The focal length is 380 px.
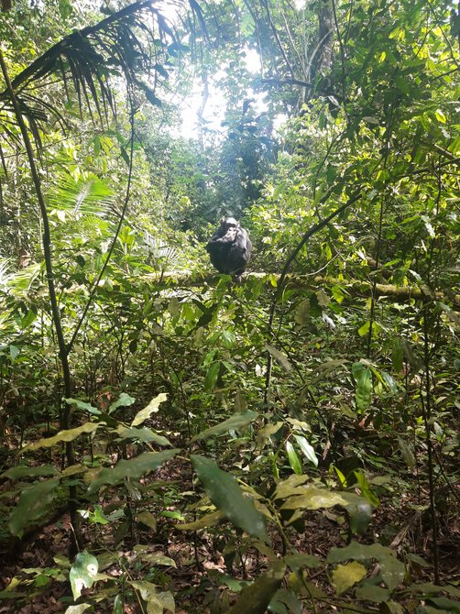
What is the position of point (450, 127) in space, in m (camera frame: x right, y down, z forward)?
(1.03, -0.84, 1.79)

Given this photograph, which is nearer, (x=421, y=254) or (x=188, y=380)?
(x=421, y=254)

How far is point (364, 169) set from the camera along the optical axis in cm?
149

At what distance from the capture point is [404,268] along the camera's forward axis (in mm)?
1357

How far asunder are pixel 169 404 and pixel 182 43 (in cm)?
164

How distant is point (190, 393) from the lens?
2.17 metres

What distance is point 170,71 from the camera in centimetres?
162

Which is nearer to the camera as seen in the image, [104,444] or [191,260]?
[104,444]

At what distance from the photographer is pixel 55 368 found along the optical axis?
2.19 m

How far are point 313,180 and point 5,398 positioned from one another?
2.04 meters

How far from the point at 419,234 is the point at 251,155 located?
9.12m

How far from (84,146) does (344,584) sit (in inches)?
252

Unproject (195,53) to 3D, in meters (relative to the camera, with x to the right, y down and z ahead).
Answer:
(-0.15, -1.12, 1.69)

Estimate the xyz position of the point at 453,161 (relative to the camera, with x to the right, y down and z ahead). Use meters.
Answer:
(0.71, -0.46, 1.22)

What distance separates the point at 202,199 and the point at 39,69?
8.63 meters

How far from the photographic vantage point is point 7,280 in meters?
2.92

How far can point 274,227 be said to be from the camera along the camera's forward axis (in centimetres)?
429

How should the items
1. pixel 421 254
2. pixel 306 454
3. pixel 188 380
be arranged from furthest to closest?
pixel 188 380, pixel 421 254, pixel 306 454

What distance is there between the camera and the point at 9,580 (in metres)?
1.50

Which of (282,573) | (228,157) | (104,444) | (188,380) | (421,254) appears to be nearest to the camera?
(282,573)

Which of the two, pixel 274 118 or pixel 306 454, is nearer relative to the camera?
pixel 306 454

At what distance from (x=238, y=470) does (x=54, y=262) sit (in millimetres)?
2009

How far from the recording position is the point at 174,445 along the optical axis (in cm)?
219
